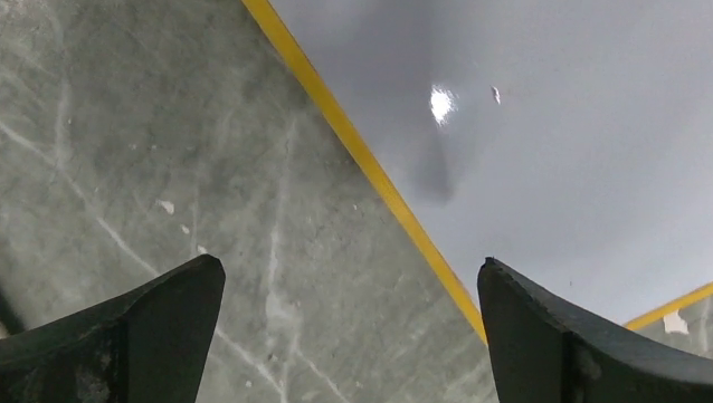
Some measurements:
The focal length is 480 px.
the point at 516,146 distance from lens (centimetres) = 16.5
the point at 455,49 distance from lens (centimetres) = 14.7
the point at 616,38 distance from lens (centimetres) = 14.9
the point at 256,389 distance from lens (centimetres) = 21.8
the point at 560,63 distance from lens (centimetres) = 15.2
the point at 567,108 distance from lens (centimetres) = 16.0
